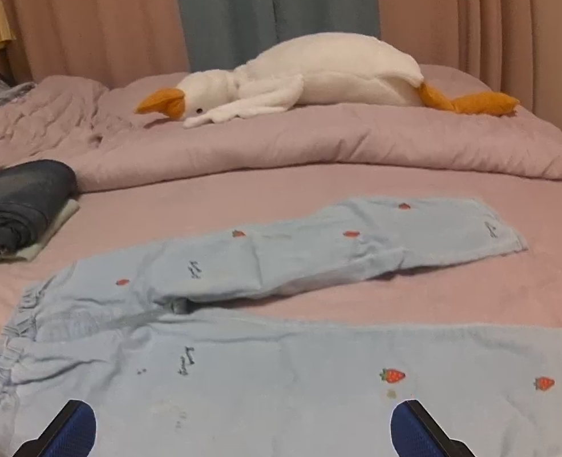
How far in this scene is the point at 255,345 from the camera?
298mm

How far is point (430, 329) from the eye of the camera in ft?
0.98

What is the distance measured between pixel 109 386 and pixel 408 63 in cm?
82.4

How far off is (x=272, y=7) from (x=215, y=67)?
1.061ft

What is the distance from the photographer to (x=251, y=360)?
285 millimetres

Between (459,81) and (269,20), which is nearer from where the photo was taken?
(459,81)

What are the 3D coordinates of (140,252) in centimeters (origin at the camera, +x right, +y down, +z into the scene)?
(-17.8, 2.7, 42.5)

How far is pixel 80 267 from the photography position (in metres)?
0.41

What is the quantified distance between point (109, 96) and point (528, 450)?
1413mm

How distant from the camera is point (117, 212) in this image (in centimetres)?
57.3

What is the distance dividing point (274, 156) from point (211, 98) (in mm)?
328

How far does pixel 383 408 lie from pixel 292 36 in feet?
4.20

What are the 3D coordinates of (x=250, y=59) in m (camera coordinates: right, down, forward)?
(-0.099, -0.658, 1.245)

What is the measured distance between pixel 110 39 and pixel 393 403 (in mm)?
1524

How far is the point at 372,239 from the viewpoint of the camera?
1.246 feet

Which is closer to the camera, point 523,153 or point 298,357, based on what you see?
point 298,357

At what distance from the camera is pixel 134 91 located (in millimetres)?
1101

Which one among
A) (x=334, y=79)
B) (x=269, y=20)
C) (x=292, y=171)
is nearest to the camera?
(x=292, y=171)

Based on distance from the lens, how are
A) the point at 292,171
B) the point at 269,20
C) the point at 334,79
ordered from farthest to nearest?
the point at 269,20, the point at 334,79, the point at 292,171

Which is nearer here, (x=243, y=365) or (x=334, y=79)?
(x=243, y=365)

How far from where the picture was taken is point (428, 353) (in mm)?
275

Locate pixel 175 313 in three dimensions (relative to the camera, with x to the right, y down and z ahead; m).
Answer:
(-0.103, 0.081, 0.328)

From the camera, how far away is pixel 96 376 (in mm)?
271
